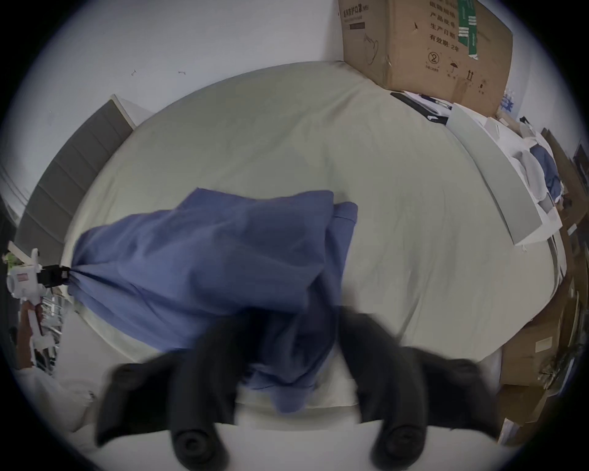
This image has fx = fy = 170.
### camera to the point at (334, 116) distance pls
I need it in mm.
250 millimetres

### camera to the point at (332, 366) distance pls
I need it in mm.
105 millimetres

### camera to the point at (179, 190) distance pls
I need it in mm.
219 millimetres

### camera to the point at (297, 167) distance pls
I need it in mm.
200 millimetres

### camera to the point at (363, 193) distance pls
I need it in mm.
171 millimetres

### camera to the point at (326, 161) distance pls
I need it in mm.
199 millimetres

